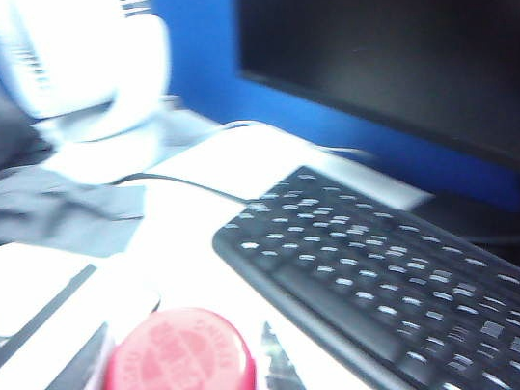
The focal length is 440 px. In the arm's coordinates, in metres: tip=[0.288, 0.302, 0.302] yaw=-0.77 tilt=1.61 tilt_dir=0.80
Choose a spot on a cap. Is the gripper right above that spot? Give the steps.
Cap: pixel (178, 346)
Where the gripper would land: (184, 327)
Error right in the image: about 0.001 m
Error up in the image: about -0.009 m
Image right, in the arm's axes = (cos(yaw), sin(yaw)) = (cos(-0.77), sin(-0.77)) = (0.718, -0.696)
Image up, in the arm's axes = (-sin(yaw), cos(yaw)) = (0.696, 0.718)
Move = error right * image right + error up * image up = 0.001 * (0.718, -0.696) + (-0.009) * (0.696, 0.718) = (-0.006, -0.007) m
New position = tip + move = (0.288, 0.302) + (-0.006, -0.007) = (0.282, 0.295) m
Distance to move = sqrt((-0.006)^2 + (-0.007)^2) = 0.009 m
Lined up (within 0.02 m)? 0.009 < 0.02, so yes
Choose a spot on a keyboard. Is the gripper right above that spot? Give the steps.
Keyboard: pixel (394, 274)
Where the gripper would land: (184, 327)
Error right in the image: about 0.135 m
Error up in the image: about 0.204 m
Image right, in the arm's axes = (cos(yaw), sin(yaw)) = (cos(-0.77), sin(-0.77)) = (0.718, -0.696)
Image up, in the arm's axes = (-sin(yaw), cos(yaw)) = (0.696, 0.718)
Move = error right * image right + error up * image up = 0.135 * (0.718, -0.696) + 0.204 * (0.696, 0.718) = (0.239, 0.053) m
New position = tip + move = (0.288, 0.302) + (0.239, 0.053) = (0.527, 0.355) m
Distance to move = sqrt(0.239^2 + 0.053^2) = 0.245 m
Lined up (within 0.02 m)? 0.245 >= 0.02, so no
